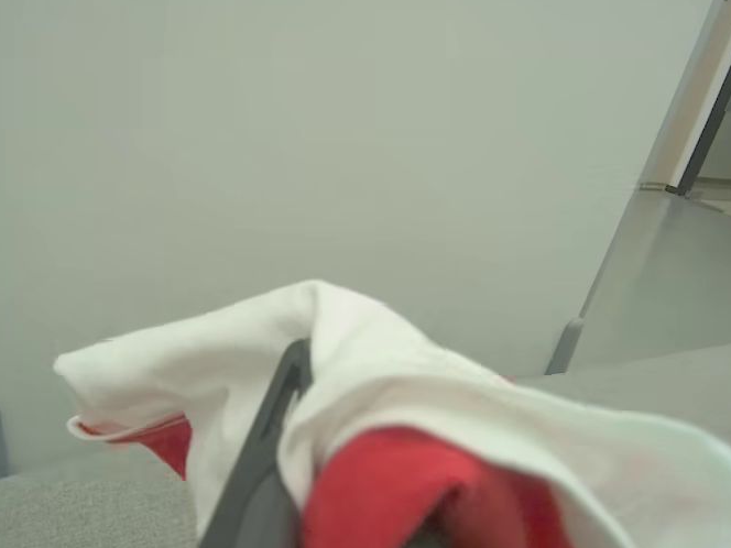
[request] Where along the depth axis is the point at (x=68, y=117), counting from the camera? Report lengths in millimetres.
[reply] The camera is 488 mm from the point at (x=68, y=117).
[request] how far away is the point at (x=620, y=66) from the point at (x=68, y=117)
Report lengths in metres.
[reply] Straight line: 0.72 m.
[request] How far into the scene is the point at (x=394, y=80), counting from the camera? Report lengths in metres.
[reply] 0.65 m.
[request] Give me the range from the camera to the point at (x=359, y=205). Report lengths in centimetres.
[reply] The depth is 69 cm.
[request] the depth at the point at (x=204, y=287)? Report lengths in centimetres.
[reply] 62 cm or so.
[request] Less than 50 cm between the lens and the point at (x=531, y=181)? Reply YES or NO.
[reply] NO
